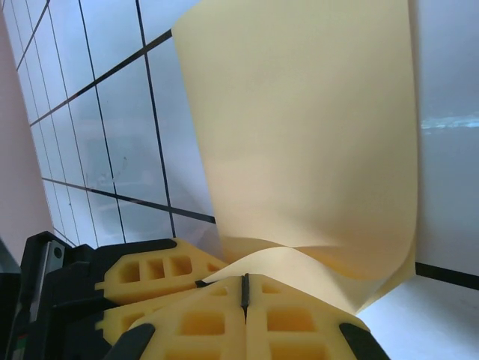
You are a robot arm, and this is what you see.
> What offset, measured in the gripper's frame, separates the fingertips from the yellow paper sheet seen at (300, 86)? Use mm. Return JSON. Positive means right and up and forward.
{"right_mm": 19, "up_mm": 57, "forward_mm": 39}
